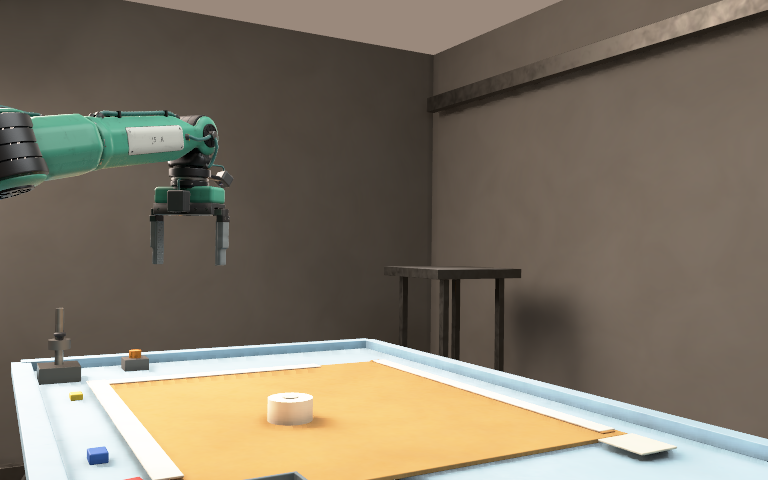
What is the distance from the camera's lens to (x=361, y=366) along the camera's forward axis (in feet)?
8.056

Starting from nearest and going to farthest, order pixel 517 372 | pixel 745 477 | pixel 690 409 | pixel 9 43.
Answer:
1. pixel 745 477
2. pixel 690 409
3. pixel 9 43
4. pixel 517 372

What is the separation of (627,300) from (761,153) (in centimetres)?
96.1

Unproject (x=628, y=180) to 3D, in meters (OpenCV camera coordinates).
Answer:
(1.236, -0.301, 3.487)

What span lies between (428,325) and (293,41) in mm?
2190

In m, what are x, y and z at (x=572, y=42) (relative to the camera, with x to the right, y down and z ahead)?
(1.049, -1.099, 3.841)

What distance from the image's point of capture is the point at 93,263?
391.1cm

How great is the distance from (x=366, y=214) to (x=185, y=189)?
362.6 centimetres

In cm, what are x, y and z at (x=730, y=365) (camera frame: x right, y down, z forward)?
(150.2, 54.4, 299.1)

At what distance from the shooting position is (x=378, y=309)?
15.820 ft

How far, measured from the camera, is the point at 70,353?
385.1cm

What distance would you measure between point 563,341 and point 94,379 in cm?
254.3

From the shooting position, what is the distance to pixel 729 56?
9.900ft

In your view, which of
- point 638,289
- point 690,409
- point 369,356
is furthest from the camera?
point 638,289

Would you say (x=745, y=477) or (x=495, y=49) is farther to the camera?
(x=495, y=49)

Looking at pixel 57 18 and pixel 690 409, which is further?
pixel 57 18

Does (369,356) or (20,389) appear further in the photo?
(369,356)

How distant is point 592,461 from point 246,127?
341.2 centimetres

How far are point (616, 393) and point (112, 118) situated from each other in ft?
10.323

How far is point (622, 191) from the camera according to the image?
352.0cm

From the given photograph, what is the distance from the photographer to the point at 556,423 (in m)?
1.685

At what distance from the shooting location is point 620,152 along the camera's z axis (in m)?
3.535

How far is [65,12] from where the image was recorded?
384.4cm
